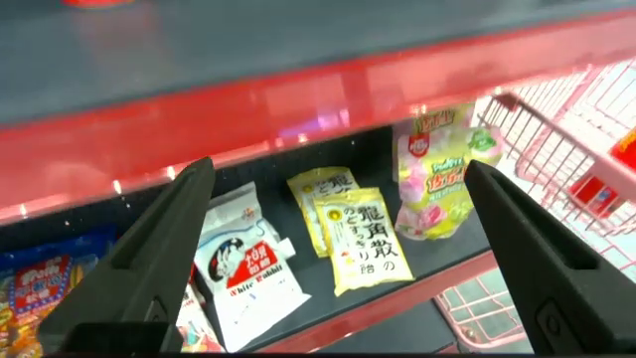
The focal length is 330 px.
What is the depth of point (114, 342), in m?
0.06
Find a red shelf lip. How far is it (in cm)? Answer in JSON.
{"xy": [78, 157], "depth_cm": 15.6}
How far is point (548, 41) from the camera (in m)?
0.23
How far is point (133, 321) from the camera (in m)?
0.07
